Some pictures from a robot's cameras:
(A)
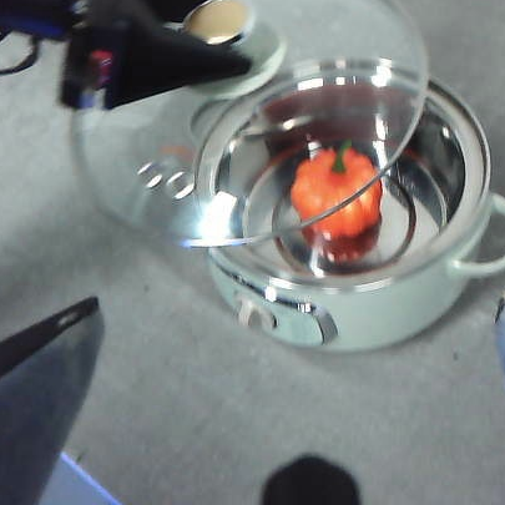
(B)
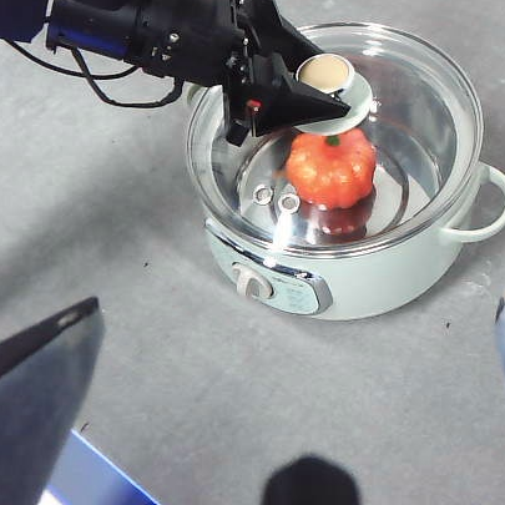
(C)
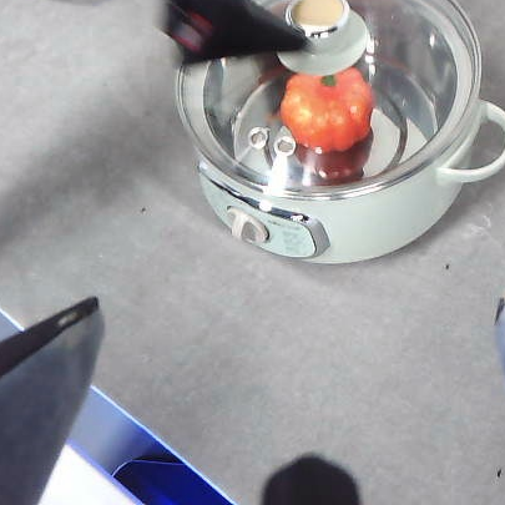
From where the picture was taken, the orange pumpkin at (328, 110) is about 47.0 cm away.
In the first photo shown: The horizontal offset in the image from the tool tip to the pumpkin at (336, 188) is 3.0 cm to the right.
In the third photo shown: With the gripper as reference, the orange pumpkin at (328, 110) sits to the right.
